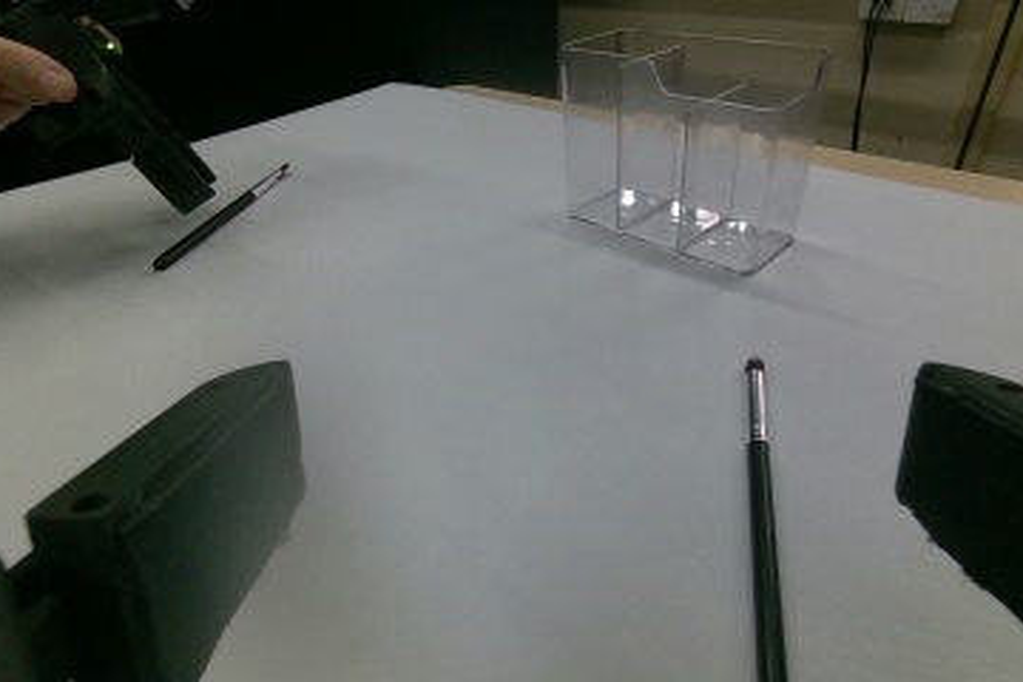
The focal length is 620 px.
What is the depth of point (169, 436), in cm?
6.8
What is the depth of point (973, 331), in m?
0.27
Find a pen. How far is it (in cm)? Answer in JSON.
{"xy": [225, 214], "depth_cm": 41.3}
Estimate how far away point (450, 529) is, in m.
0.20
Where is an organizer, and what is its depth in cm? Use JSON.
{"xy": [691, 106], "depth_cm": 29.2}
